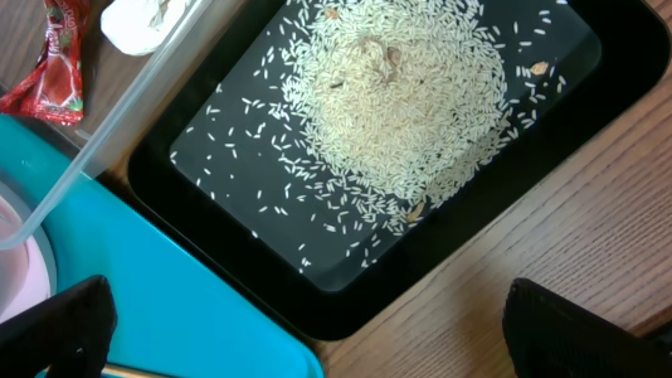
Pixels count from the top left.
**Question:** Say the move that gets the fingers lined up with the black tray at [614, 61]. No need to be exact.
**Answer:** right 18 centimeters / up 2 centimeters

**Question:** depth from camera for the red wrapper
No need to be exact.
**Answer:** around 28 centimeters

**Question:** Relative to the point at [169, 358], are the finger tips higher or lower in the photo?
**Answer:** higher

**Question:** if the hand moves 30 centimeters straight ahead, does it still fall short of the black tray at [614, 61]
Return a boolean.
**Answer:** false

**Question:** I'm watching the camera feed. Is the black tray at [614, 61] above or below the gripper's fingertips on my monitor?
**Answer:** above

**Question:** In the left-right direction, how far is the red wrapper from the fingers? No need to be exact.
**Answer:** left 18 centimeters

